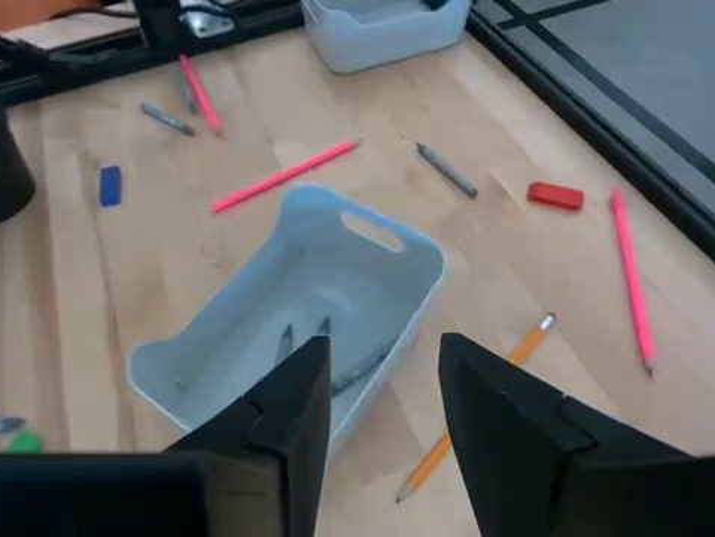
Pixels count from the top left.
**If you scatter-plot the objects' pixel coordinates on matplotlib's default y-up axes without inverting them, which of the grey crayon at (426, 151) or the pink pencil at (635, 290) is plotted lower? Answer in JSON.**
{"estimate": "the grey crayon"}

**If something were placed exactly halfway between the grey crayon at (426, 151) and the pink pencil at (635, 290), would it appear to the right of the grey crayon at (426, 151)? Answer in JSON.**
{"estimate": "yes"}

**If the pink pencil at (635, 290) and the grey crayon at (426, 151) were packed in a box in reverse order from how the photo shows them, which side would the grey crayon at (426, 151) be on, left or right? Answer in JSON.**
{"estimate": "right"}

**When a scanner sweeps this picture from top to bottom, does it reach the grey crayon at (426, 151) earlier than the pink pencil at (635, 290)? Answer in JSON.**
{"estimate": "yes"}

